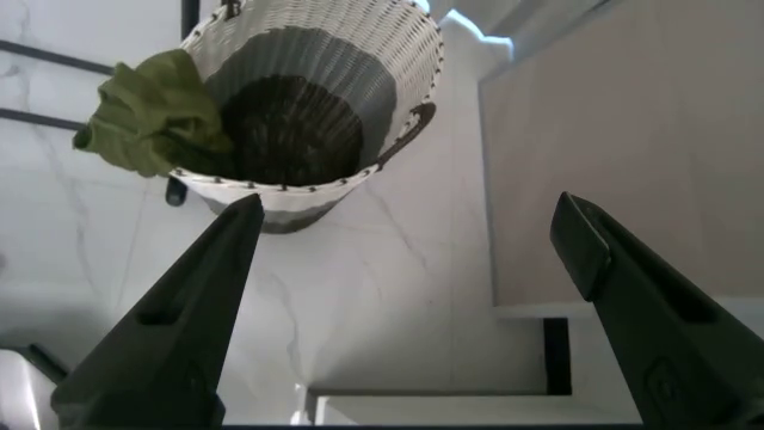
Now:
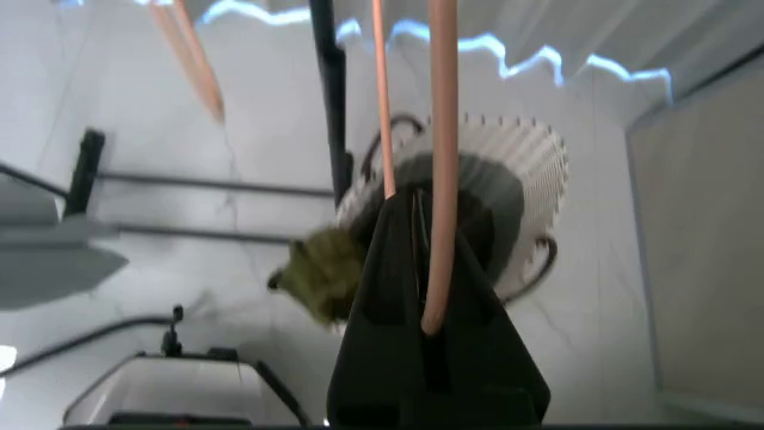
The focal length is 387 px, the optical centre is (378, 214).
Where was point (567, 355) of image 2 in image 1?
[423, 277]
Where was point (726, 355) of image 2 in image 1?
[547, 265]
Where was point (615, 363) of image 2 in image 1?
[462, 285]
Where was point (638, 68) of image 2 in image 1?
[489, 32]
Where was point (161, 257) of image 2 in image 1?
out of view
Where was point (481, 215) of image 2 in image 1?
[350, 125]
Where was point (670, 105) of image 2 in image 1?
[512, 63]
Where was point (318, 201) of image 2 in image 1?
hidden
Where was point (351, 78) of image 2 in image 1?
out of view
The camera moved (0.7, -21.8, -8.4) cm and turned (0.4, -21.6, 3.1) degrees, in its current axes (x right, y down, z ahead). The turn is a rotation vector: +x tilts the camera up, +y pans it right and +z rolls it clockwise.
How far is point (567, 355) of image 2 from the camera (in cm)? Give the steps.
In image 1: (423, 277)
Lens distortion: small
Without the rotation = (423, 277) rotated by (-0.4, 21.6, -3.1) degrees = (590, 281)
Shift in y = 281 - 355 = -74 px
Pixels from centre = 281 - 214 = 67 px
Depth = (focal length · move down - pixels from centre · move ahead) / shift = (387 · (-21.8) - 67 · (-8.4)) / (-74) = (-8436.6 - (-562.8)) / (-74) = -7873.8 / (-74) = 106.4 cm
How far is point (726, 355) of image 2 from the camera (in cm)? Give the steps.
In image 1: (547, 265)
Lens distortion: too large to triangulate
Estimated depth ≈ 88.0 cm
